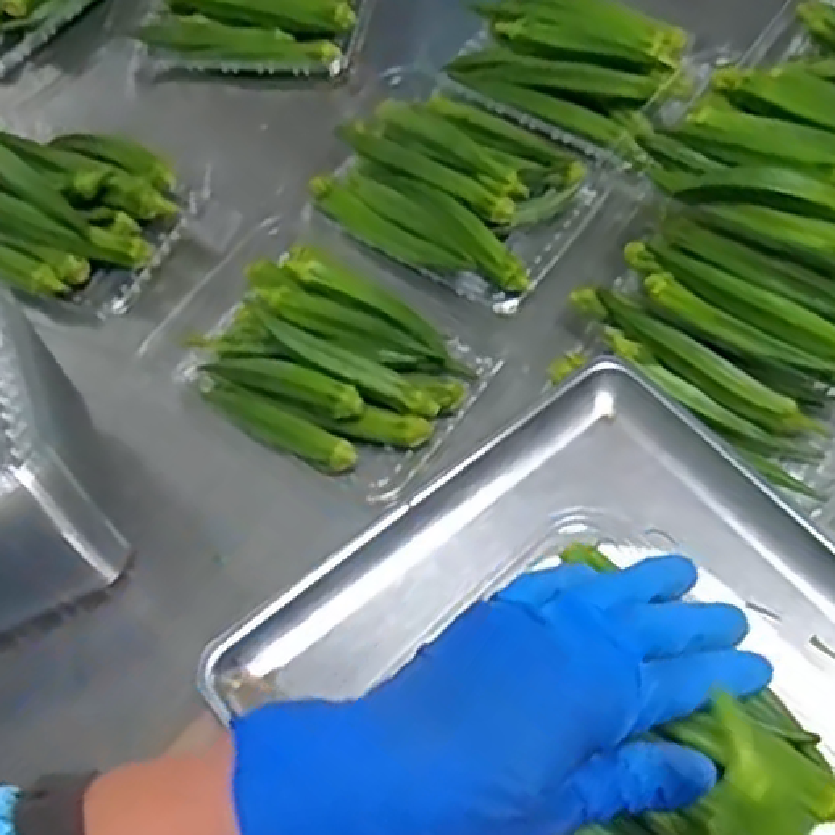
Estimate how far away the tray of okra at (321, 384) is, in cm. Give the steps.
Endpoints: (202, 283), (444, 448)
Physical size ≈ 18.0 cm
Apparent size = √((444 − 202)² + (448 − 283)²) = 293 px
Focal length ≈ 1020 px
Depth = focal length × physical size ÷ apparent size = 1020 × 18.0 ÷ 293 = 62.7 cm
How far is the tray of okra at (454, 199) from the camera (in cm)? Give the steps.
Endpoints: (338, 133), (564, 247)
Physical size ≈ 17.1 cm
Apparent size = √((564 − 338)² + (247 − 133)²) = 253 px
Depth = focal length × physical size ÷ apparent size = 1020 × 17.1 ÷ 253 = 68.9 cm
